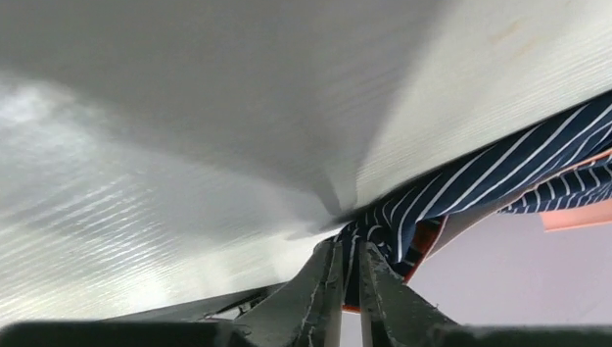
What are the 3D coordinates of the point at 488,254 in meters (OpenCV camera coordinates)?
(0.365, 0.161, 0.799)

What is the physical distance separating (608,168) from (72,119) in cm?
20.3

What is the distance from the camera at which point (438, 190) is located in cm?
14.8

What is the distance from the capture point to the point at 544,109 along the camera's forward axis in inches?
4.71

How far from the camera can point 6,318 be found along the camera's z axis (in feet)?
0.477

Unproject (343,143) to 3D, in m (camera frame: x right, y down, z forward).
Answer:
(0.008, -0.006, 0.093)

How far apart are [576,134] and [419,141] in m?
0.064

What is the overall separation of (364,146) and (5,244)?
0.255 ft

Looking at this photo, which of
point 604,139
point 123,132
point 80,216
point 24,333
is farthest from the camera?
point 604,139

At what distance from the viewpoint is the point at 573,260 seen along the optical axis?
77.1 centimetres

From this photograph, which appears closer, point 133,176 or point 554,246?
point 133,176

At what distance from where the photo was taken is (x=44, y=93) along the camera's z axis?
1.98 inches

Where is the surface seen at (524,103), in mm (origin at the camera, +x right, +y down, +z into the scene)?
(58, -19, 106)

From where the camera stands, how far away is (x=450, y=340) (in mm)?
31

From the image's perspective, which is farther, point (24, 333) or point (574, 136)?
point (574, 136)

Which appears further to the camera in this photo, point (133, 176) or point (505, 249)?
point (505, 249)

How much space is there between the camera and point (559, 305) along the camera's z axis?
0.754 m

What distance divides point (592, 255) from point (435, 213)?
826mm

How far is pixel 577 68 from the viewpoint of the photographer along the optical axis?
0.307 feet

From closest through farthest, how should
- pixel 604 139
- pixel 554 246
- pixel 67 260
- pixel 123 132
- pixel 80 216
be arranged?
pixel 123 132 < pixel 80 216 < pixel 67 260 < pixel 604 139 < pixel 554 246

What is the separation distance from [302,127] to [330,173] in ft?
0.111

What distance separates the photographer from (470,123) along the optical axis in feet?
0.356
